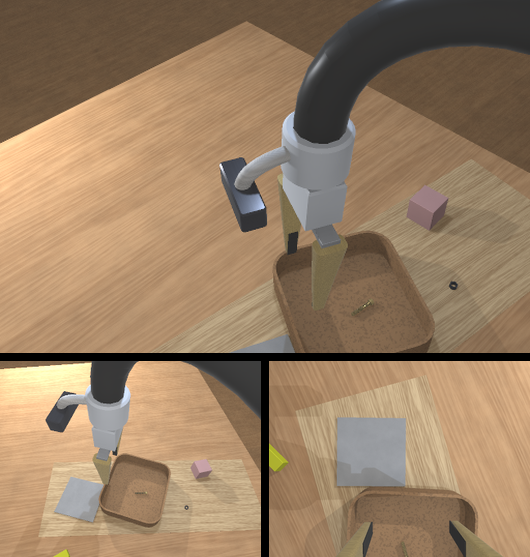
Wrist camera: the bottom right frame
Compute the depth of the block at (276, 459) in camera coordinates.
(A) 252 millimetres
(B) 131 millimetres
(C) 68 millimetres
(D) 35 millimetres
A
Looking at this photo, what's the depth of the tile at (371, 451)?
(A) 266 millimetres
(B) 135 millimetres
A
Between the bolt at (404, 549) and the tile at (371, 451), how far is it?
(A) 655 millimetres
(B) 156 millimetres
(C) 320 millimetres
B
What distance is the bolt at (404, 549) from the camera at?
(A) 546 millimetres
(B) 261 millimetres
B
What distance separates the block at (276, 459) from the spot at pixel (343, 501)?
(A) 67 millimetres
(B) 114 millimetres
B
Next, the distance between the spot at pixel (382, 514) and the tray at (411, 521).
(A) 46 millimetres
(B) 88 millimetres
A
